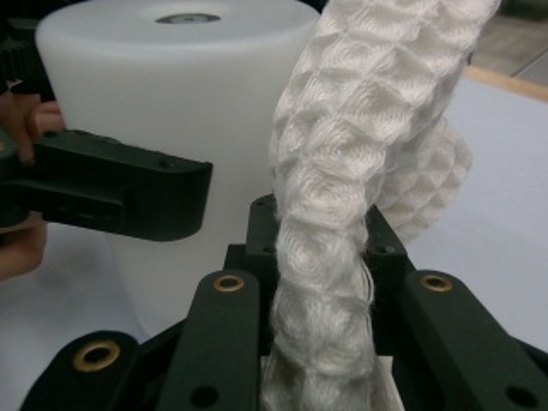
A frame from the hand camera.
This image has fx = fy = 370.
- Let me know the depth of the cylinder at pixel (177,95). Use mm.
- That's 108 mm.
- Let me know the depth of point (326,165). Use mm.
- That's 75 mm.
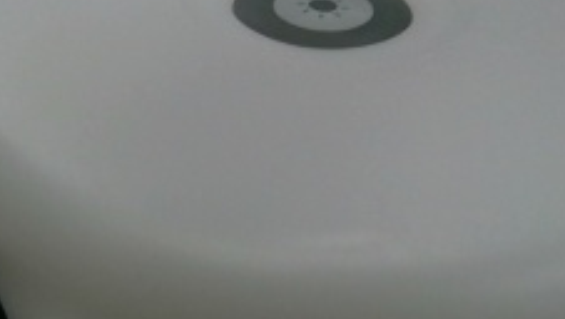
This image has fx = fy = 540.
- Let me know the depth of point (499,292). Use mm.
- That's 52 mm.
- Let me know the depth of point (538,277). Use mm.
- That's 53 mm.
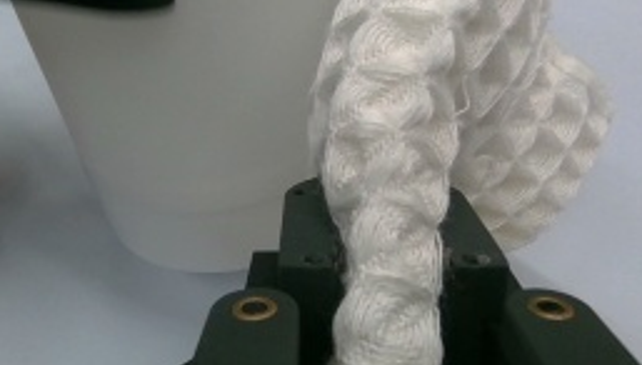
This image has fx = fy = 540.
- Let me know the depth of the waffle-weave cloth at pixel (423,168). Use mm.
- That's 80 mm.
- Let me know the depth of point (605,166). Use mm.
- That's 207 mm.
